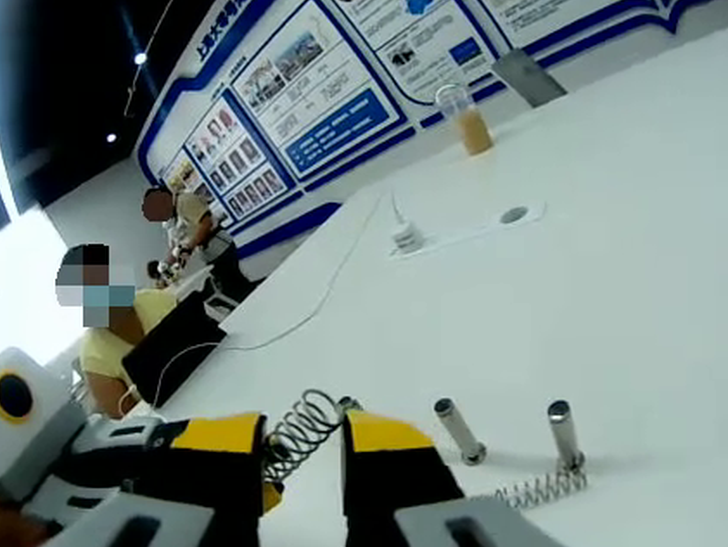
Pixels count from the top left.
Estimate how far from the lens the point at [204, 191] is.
Its depth is about 3.79 metres.
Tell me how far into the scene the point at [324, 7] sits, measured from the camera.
1.89 metres.
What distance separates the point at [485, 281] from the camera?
Looks like 0.38 metres.
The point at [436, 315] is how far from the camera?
Maybe 0.38 metres.
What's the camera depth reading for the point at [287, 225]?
Close to 3.51 metres.
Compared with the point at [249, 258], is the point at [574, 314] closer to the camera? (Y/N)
Y
